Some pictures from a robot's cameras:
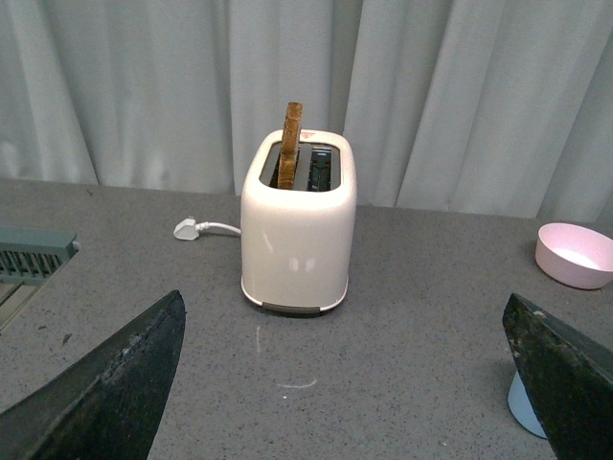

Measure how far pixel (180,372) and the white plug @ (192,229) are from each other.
~24.9 cm
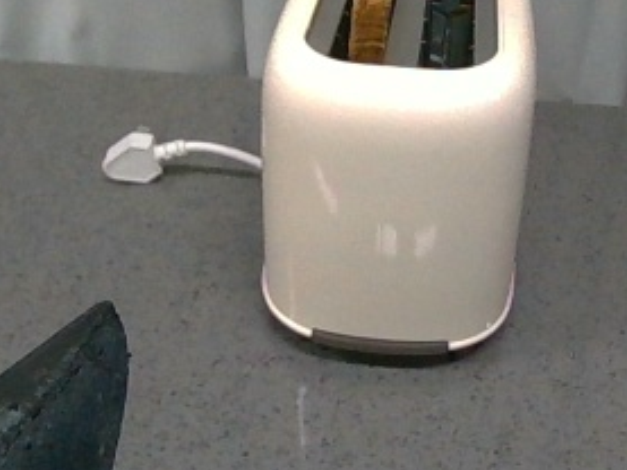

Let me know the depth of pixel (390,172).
~40.4 cm
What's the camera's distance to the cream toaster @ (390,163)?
~40.1 cm
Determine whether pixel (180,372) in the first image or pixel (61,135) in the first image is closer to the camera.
pixel (180,372) in the first image
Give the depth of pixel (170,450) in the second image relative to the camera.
~44.1 cm
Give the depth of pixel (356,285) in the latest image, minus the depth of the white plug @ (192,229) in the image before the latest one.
-14.8 cm
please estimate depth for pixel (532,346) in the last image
~48.8 cm
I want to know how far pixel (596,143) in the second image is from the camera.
~65.3 cm
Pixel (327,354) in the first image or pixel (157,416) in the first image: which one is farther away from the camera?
pixel (327,354) in the first image
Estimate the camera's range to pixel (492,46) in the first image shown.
~56.0 cm
